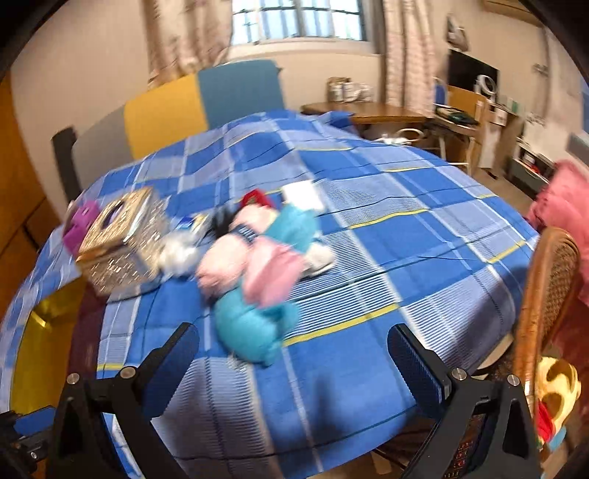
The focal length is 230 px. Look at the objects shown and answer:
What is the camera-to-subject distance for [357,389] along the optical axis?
0.178m

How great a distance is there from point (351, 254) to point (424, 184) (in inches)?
11.49

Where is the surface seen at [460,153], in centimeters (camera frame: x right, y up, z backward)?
(144.2, 89.9, -139.4)

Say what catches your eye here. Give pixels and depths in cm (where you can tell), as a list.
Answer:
- ornate metal tissue box [121,243]: 22.6 cm
- teal plush [250,328]: 18.5 cm
- purple carton [79,224]
- white card [302,195]: 39.3 cm
- wicker chair [544,295]

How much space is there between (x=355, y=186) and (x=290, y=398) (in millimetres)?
389

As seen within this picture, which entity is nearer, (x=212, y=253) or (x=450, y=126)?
(x=212, y=253)

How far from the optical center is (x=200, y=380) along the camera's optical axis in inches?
7.42

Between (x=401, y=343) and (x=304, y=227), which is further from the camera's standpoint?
(x=304, y=227)

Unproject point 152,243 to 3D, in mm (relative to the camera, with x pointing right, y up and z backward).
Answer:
(-206, 22, -286)

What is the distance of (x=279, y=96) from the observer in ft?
2.866

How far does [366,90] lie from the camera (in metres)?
1.134

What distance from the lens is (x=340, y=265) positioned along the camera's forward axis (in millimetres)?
288

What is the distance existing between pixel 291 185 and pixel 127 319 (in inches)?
14.39

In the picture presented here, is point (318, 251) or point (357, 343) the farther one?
point (318, 251)

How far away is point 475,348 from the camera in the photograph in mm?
181

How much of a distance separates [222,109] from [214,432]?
108.8 centimetres

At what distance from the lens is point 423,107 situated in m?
1.106

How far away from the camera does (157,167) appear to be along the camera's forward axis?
0.650 metres
